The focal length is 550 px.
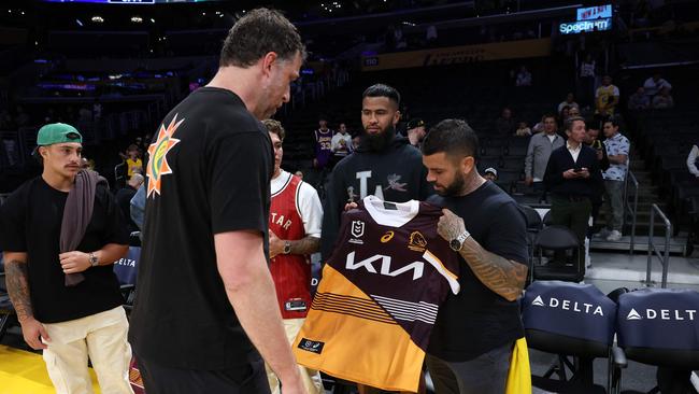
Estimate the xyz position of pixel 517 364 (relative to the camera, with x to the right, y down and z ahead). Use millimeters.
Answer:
(775, 770, 2533)

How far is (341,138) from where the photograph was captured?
1135cm

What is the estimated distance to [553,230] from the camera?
5.61 meters

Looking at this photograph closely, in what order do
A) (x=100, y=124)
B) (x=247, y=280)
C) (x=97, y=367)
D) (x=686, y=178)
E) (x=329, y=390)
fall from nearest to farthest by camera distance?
(x=247, y=280)
(x=97, y=367)
(x=329, y=390)
(x=686, y=178)
(x=100, y=124)

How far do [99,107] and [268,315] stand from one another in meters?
21.7

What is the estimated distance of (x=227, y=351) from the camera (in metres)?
1.53

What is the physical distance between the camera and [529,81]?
17.3 meters

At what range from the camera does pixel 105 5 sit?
99.6 ft

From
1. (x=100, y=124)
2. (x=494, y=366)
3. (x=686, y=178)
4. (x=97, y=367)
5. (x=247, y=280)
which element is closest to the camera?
(x=247, y=280)

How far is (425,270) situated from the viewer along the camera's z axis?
8.66 feet

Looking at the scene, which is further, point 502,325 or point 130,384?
point 130,384

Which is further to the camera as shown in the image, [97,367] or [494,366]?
[97,367]

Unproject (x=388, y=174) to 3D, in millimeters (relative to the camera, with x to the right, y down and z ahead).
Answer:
(229, -129, 3215)

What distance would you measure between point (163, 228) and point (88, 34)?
115 ft

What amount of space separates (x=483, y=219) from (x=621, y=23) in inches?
752

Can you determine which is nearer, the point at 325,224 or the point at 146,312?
the point at 146,312

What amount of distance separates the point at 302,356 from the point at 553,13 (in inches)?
995

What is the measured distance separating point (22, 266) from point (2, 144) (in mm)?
13244

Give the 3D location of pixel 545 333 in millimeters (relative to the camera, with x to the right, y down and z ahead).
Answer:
(1208, 837, 3387)

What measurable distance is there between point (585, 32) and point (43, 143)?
18.2 m

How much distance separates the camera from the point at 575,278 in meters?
5.59

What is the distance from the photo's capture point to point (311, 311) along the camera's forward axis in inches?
115

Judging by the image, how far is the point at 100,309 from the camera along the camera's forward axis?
3158 millimetres
